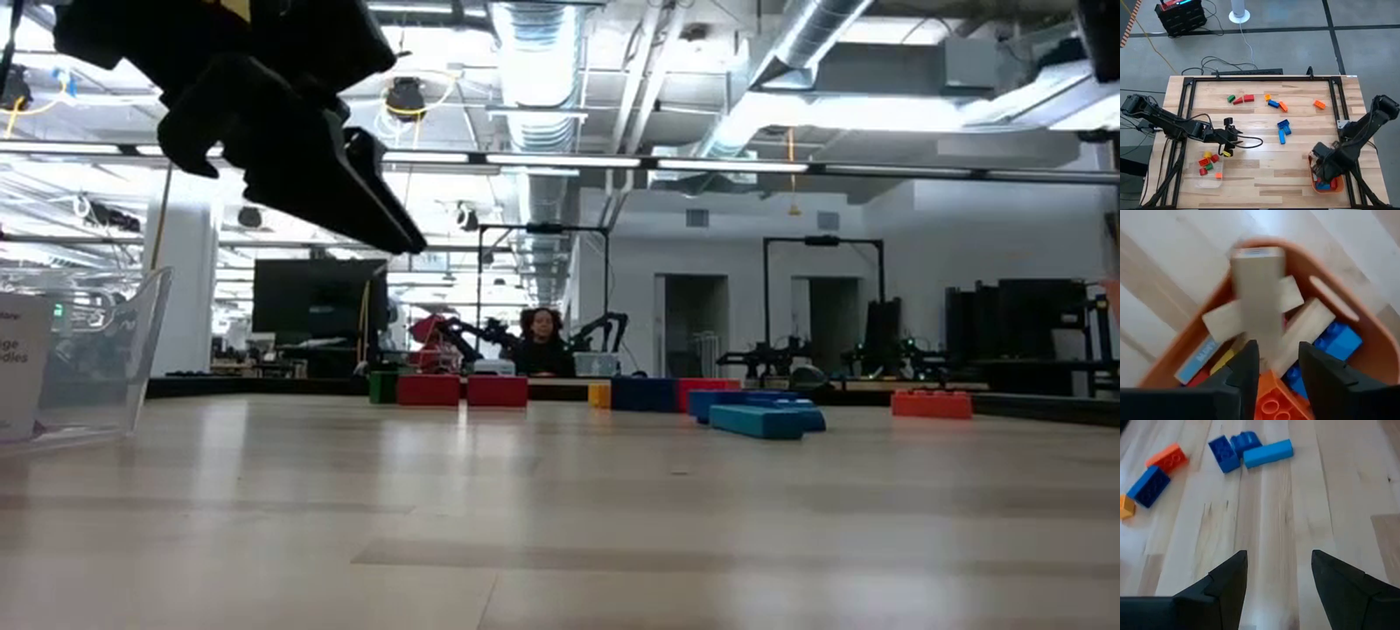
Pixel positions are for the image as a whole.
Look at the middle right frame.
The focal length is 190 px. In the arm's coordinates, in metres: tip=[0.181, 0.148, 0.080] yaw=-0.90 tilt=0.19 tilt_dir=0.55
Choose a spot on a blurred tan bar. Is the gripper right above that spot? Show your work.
Blurred tan bar: at (1259, 291)
Spot straight below the gripper: (1276, 335)
Error right in the picture ~ -0.012 m
Error up in the picture ~ 0.031 m
Picture right, in the arm's axes = (cos(yaw), sin(yaw)) = (cos(-0.90), sin(-0.90)) = (0.622, -0.783)
Picture up, in the arm's axes = (-sin(yaw), cos(yaw)) = (0.783, 0.622)
Move = error right * picture right + error up * picture up = -0.012 * (0.622, -0.783) + 0.031 * (0.783, 0.622) = (0.017, 0.029) m
New position = tip + move = (0.181, 0.148) + (0.017, 0.029) = (0.198, 0.177) m
Distance to move = sqrt(0.017**2 + 0.029**2) = 0.034 m
Lined up (within 0.02 m)? 0.034 >= 0.02, so no
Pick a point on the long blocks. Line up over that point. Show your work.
Long blocks: at (1307, 331)
Spot straight below the gripper: (1276, 335)
Error right in the picture ~ 0.026 m
Error up in the picture ~ 0.000 m
Picture right, in the arm's axes = (cos(yaw), sin(yaw)) = (cos(-0.90), sin(-0.90)) = (0.622, -0.783)
Picture up, in the arm's axes = (-sin(yaw), cos(yaw)) = (0.783, 0.622)
Move = error right * picture right + error up * picture up = 0.026 * (0.622, -0.783) + 0.000 * (0.783, 0.622) = (0.016, -0.020) m
New position = tip + move = (0.181, 0.148) + (0.016, -0.020) = (0.197, 0.128) m
Distance to move = sqrt(0.016**2 + (-0.020)**2) = 0.026 m
Lined up already (within 0.02 m)? 0.026 >= 0.02, so no
